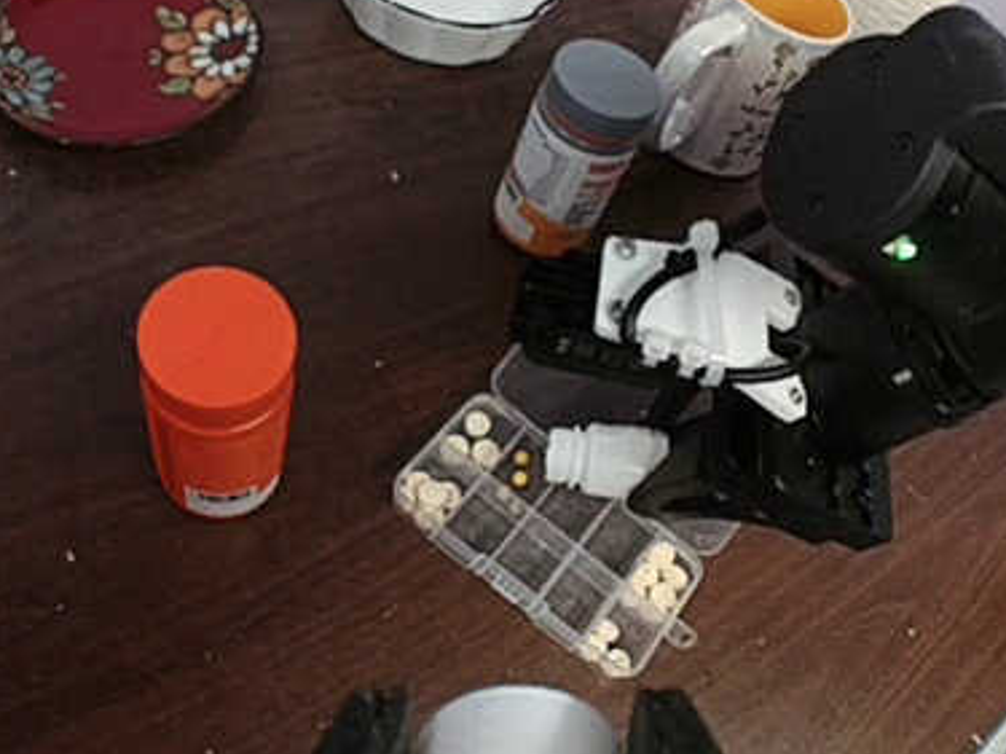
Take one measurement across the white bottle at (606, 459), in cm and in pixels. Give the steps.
Actual size ≈ 2.9 cm
Endpoints: (604, 497), (609, 425)
Size in pixels = √((609 − 604)² + (497 − 425)²) = 72 px
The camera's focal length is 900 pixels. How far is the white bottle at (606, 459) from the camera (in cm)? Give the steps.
Depth = focal length × actual size / size in pixels = 900 × 2.9 / 72 = 36.2 cm
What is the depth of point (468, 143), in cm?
50.1
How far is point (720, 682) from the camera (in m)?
0.356
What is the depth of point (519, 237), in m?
0.456
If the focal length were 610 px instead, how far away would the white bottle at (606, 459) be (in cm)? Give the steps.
Depth = focal length × actual size / size in pixels = 610 × 2.9 / 72 = 24.6 cm
